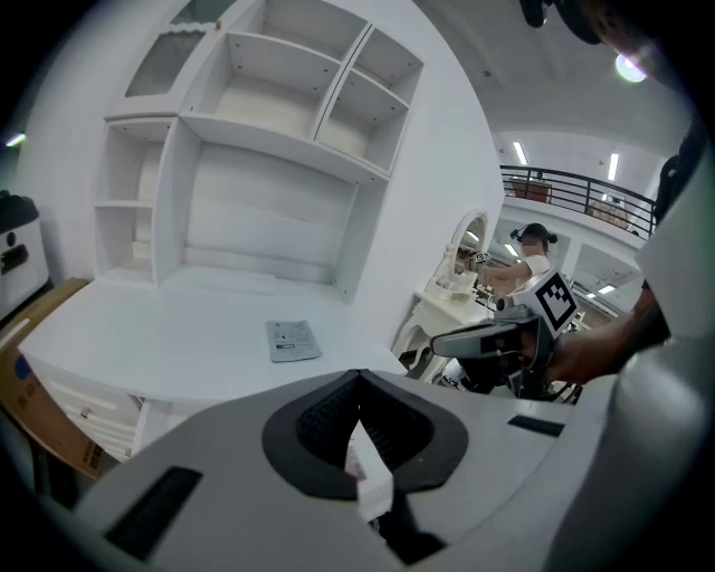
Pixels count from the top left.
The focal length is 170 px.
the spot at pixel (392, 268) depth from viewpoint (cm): 107
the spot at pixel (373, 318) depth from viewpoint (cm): 118
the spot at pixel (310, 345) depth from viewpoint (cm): 39
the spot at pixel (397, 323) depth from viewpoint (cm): 134
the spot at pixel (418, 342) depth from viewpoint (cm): 161
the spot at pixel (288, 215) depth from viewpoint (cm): 66
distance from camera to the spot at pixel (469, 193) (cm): 112
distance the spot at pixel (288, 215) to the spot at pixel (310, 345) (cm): 56
